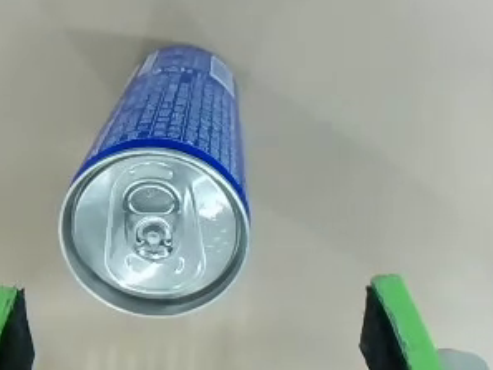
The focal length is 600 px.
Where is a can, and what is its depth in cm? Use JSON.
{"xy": [156, 213], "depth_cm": 15.9}
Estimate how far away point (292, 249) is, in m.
0.304
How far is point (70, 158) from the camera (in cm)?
29.1
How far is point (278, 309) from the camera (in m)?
0.318
